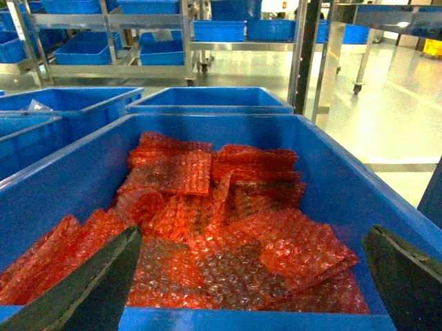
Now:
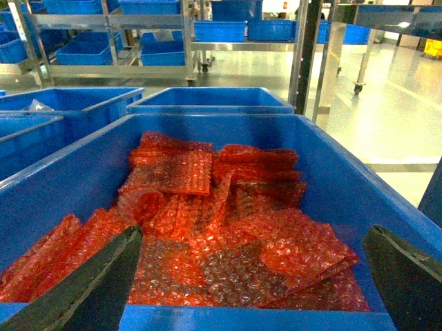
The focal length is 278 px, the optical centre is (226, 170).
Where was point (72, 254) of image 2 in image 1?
[70, 255]
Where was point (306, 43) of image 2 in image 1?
[305, 43]
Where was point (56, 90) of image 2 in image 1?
[55, 90]
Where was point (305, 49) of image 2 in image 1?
[305, 49]
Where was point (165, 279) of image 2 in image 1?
[164, 280]
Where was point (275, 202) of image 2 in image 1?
[274, 202]
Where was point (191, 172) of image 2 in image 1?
[190, 173]
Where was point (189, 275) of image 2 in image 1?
[188, 276]
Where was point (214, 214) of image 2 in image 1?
[213, 215]
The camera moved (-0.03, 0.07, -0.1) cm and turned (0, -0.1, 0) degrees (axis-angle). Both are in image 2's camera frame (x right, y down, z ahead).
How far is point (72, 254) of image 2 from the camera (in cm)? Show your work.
In image 1: (70, 255)
Lens distortion: small
Corrected for the turn = (70, 255) rotated by (0, 0.1, 0) degrees = (71, 255)
Shift in x = 71 − 72 = -1 px, too small to triangulate
Depth by eye ≈ 24.3 cm
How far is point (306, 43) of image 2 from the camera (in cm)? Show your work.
In image 1: (305, 43)
Lens distortion: small
Corrected for the turn = (305, 43) rotated by (0, 0.1, 0) degrees = (306, 43)
Shift in x = 306 − 306 = 0 px, too small to triangulate
Depth by eye ≈ 76.6 cm
